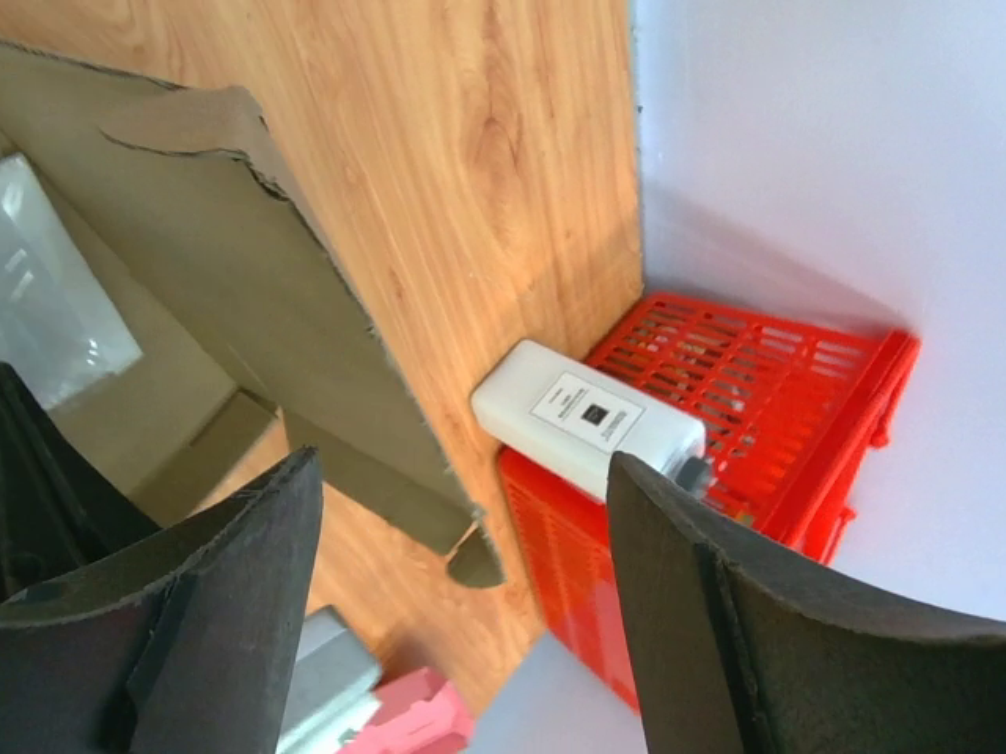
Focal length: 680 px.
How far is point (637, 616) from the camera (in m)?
0.121
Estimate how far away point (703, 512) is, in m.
0.110
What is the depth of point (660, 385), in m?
0.597
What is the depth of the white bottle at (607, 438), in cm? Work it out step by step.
Real span ≈ 16.2 cm
Edge pixels: (486, 378), (680, 475)
Span in the image = √((680 - 486)² + (475 - 378)²) = 217 px
Distance = focal length × real span / span in the image = 680 × 16.2 / 217 = 50.8 cm
